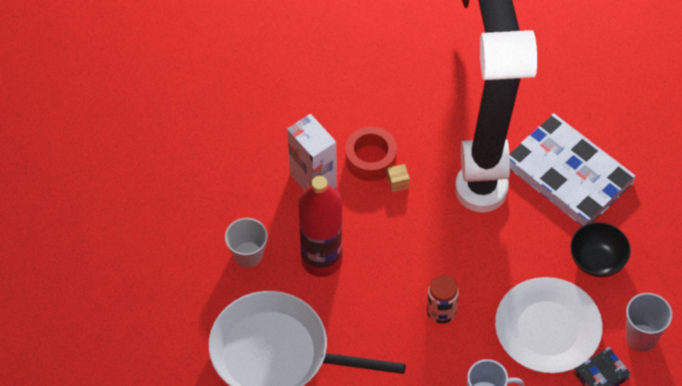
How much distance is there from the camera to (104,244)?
3.73 metres

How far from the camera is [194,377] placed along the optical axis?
357.3cm

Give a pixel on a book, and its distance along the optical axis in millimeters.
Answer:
[569,170], 3786 millimeters

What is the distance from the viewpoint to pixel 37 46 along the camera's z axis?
400.6 centimetres

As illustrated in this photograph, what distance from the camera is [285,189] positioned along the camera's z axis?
380.5 centimetres

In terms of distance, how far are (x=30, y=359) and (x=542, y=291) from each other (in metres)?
1.07

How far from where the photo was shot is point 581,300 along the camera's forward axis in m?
3.64

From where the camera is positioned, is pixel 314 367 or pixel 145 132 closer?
pixel 314 367

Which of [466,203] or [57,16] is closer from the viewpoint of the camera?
[466,203]

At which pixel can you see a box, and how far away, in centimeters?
(311, 153), 363.7 centimeters

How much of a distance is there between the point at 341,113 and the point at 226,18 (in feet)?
1.24

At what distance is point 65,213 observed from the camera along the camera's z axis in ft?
12.39

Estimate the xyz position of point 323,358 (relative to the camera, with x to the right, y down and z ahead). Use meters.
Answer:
(-0.035, 0.335, 3.544)

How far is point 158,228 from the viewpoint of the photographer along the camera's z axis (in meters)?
3.75

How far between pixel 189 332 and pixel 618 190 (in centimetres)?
96.8

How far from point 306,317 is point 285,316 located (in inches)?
1.95

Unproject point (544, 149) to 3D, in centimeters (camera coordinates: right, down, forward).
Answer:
(44.5, -9.4, 381.4)

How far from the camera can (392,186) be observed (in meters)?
3.78
